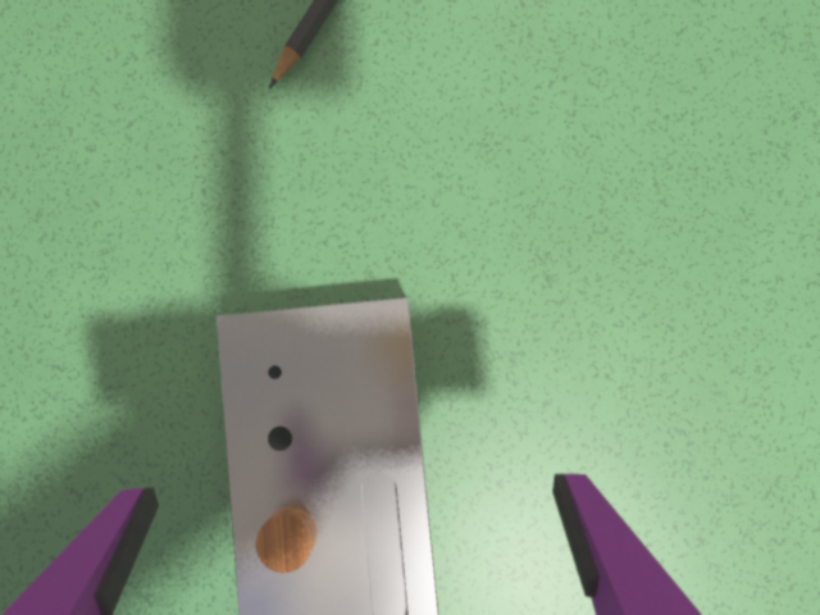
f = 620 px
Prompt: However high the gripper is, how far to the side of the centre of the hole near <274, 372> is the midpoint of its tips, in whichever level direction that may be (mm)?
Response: 42

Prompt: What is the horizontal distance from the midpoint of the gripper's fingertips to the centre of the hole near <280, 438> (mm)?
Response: 34

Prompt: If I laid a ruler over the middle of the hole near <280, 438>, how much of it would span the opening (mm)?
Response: 9

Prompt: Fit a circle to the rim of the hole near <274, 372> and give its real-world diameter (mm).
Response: 5

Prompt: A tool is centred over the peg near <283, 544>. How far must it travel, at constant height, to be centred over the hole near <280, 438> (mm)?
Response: 32

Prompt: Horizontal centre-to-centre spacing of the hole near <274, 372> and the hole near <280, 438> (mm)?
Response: 23

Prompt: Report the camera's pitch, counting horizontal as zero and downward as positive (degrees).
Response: 86

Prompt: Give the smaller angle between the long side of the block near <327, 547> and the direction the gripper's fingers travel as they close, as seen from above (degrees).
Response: 86

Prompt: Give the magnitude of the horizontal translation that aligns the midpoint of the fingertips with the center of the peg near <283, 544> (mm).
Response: 44

